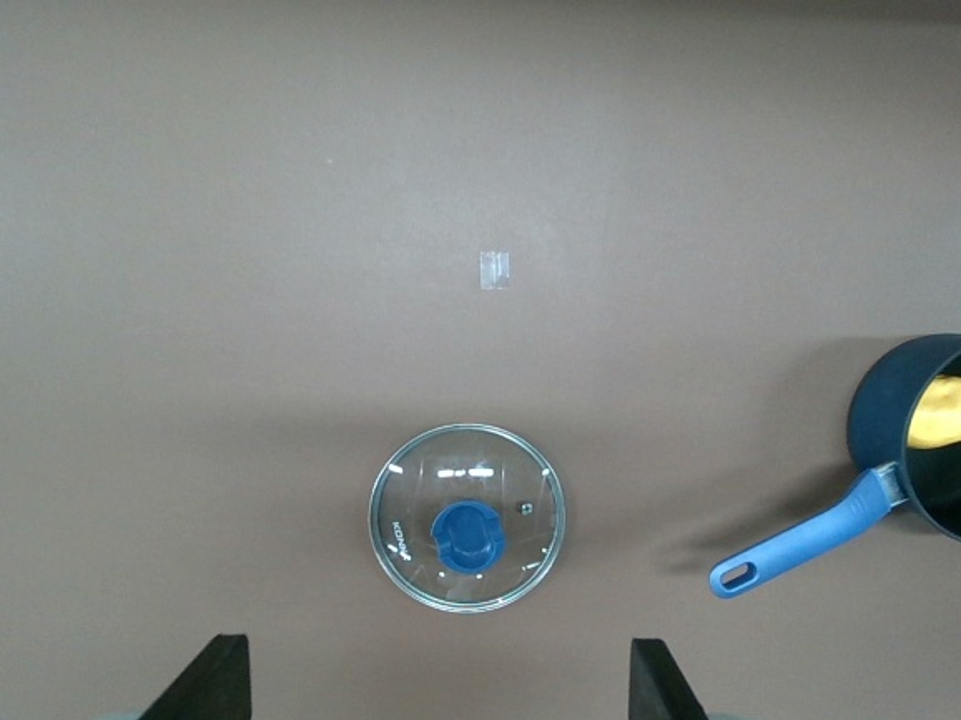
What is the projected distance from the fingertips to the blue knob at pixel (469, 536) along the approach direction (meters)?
0.371 m
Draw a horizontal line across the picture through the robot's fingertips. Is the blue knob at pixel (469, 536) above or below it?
above
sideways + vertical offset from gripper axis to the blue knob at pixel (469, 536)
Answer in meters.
left: 0.002 m and down: 0.079 m
